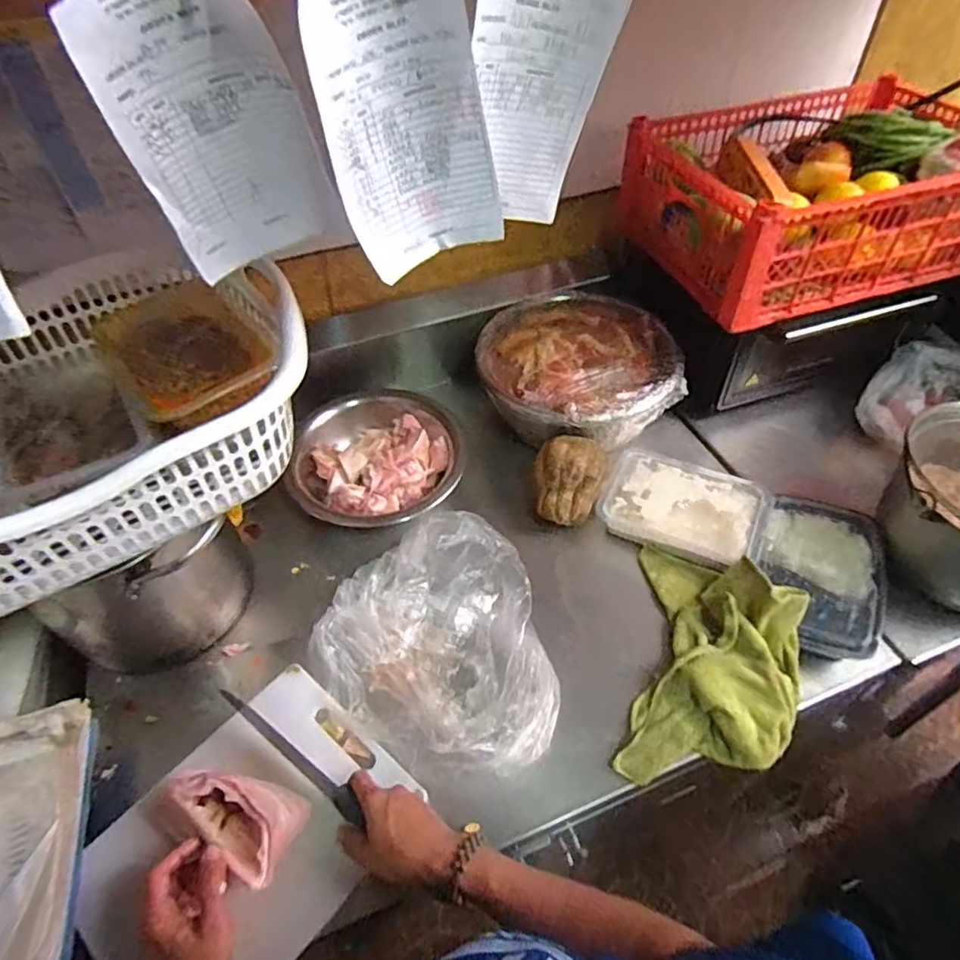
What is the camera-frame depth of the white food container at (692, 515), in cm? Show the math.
Edge pixels: (606, 486), (757, 530)
Real span across the view ≈ 20.7 cm
Apparent span = sqrt((757 - 606)^2 + (530 - 486)^2) = 157 px
Focal length ≈ 600 px
Depth = focal length * real span / apparent span = 600 * 20.7 / 157 = 79.1 cm
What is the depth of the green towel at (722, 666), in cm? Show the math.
Edge pixels: (667, 551), (636, 784)
Real span across the view ≈ 25.5 cm
Apparent span = sqrt((667 - 636)^2 + (784 - 551)^2) = 235 px
Depth = focal length * real span / apparent span = 600 * 25.5 / 235 = 65.1 cm
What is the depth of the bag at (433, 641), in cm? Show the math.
Edge pixels: (460, 511), (460, 767)
Real span across the view ≈ 28.7 cm
Apparent span = 767 - 511 = 256 px
Depth = focal length * real span / apparent span = 600 * 28.7 / 256 = 67.3 cm
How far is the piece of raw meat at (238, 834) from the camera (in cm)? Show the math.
Edge pixels: (169, 778), (285, 851)
Real span across the view ≈ 12.4 cm
Apparent span = sqrt((285 - 169)^2 + (851 - 778)^2) = 137 px
Depth = focal length * real span / apparent span = 600 * 12.4 / 137 = 54.3 cm
